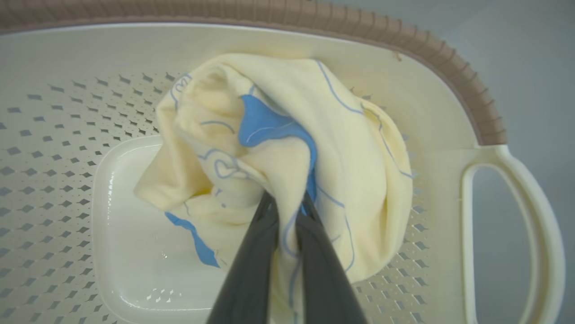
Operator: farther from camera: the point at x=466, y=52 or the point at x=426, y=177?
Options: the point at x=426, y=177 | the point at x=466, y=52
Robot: the point at x=466, y=52
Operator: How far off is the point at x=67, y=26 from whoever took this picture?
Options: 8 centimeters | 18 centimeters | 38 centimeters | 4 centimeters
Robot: 8 centimeters
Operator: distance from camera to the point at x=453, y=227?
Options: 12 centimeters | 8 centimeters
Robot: 12 centimeters
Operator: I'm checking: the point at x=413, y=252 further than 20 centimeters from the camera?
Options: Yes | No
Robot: No
